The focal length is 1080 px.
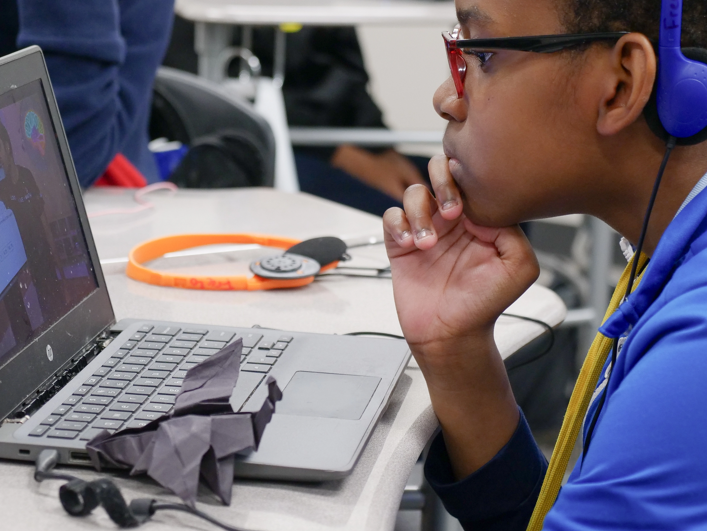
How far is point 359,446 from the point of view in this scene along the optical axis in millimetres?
747

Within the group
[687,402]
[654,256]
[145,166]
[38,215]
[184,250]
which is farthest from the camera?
[145,166]

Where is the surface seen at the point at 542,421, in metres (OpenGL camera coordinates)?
(0.39, -0.32, -2.24)

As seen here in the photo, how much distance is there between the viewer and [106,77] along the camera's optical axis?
1416 mm

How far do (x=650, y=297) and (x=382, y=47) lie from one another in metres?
3.40

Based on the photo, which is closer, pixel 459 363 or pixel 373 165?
pixel 459 363

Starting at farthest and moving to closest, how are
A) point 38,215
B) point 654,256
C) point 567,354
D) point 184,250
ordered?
1. point 567,354
2. point 184,250
3. point 38,215
4. point 654,256

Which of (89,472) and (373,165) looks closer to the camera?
(89,472)

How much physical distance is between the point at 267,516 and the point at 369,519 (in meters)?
0.06

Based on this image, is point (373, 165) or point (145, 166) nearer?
point (145, 166)

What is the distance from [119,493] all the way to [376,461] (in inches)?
7.4

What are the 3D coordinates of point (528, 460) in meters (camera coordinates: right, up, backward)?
(0.15, -0.16, -0.92)

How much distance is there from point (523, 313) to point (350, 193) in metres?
1.46

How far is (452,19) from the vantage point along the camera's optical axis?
7.37ft

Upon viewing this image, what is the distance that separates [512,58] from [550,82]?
0.10 feet

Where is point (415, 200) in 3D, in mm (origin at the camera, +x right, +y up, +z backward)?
(55, 57, -945)

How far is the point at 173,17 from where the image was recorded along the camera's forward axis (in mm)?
2007

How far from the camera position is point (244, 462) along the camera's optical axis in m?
0.71

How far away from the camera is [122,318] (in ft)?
3.30

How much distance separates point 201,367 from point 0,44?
939 millimetres

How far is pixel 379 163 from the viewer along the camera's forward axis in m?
2.73

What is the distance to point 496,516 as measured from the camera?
92 cm

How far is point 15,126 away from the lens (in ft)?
2.79
